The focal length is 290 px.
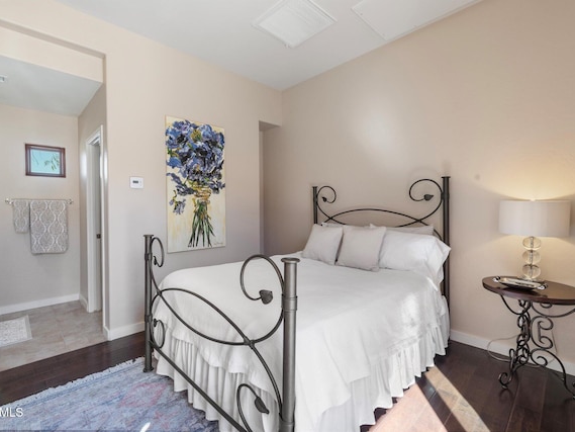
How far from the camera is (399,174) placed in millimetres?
2915

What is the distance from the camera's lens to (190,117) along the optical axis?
10.2 ft

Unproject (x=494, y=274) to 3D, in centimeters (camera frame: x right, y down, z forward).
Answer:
(161, 46, 234)

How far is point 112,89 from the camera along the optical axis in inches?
100

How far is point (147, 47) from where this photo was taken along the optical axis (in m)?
2.75

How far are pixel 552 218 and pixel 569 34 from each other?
1.14 meters

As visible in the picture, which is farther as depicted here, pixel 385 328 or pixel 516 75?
pixel 516 75

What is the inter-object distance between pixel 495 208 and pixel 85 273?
14.1ft

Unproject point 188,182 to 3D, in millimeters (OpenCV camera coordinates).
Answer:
(-1074, -360, 3074)

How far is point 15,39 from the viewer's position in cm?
221

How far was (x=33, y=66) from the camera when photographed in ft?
7.66

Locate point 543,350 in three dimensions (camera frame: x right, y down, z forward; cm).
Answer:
(160, 84, 190)

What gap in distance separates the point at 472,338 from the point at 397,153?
1744mm

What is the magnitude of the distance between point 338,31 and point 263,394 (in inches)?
117

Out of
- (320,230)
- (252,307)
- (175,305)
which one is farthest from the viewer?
(320,230)

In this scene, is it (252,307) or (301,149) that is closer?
(252,307)

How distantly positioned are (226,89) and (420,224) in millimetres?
2623

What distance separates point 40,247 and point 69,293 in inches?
27.7

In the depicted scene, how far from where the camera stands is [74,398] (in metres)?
1.72

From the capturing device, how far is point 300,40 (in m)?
2.82

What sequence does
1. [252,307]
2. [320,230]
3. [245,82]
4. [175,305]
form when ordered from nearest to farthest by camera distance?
[252,307] → [175,305] → [320,230] → [245,82]

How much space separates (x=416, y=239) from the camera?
7.99 ft

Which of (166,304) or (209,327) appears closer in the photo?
(209,327)
